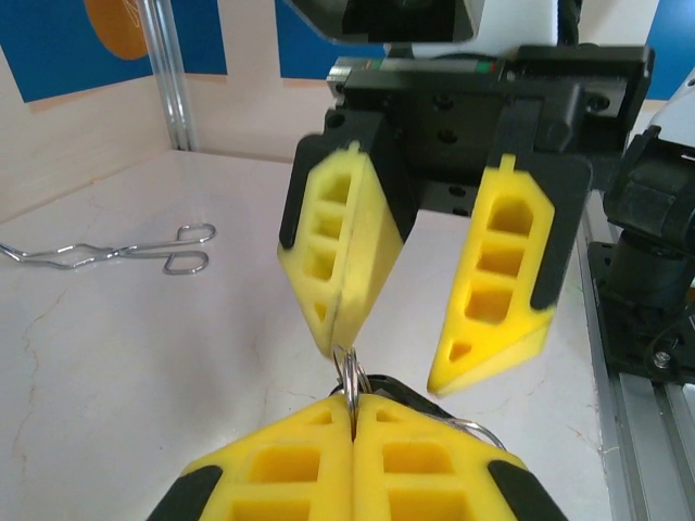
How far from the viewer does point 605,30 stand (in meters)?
0.546

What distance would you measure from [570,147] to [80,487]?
1.023 feet

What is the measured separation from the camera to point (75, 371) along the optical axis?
33.4cm

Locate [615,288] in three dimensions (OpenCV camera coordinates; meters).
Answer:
(0.241, 0.026, 0.382)

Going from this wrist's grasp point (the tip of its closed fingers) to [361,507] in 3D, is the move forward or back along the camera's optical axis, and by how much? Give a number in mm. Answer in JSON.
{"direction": "back", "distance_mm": 38}

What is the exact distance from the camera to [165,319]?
38.8 centimetres

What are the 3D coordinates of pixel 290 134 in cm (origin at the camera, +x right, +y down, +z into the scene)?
(-10.7, -23.4, 79.2)

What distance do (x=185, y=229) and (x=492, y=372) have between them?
491mm

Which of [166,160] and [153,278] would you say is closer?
[153,278]

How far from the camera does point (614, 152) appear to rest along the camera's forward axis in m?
0.129

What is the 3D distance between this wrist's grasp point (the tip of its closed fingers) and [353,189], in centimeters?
6.4

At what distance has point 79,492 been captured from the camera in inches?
9.96

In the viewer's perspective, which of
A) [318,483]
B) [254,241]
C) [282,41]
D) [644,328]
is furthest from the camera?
[282,41]

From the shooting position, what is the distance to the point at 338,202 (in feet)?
0.449

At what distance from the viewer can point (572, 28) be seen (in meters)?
0.158

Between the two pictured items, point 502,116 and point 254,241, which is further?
point 254,241

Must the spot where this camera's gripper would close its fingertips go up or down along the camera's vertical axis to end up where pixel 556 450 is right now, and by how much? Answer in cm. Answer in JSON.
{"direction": "down", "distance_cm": 8.8}

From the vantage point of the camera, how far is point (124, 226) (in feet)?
1.786

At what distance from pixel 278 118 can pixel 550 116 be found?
0.736m

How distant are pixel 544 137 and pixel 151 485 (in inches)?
11.05

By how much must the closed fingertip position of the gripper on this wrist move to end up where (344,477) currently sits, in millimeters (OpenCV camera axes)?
(-2, -3, -31)

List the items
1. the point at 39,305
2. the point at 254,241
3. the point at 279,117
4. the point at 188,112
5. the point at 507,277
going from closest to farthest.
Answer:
1. the point at 507,277
2. the point at 39,305
3. the point at 254,241
4. the point at 279,117
5. the point at 188,112

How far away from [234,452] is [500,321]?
73 mm

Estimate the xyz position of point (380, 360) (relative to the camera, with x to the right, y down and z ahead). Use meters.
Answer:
(0.026, 0.080, 0.340)

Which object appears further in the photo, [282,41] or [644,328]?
[282,41]

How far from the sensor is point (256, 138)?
0.824m

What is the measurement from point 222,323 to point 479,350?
311mm
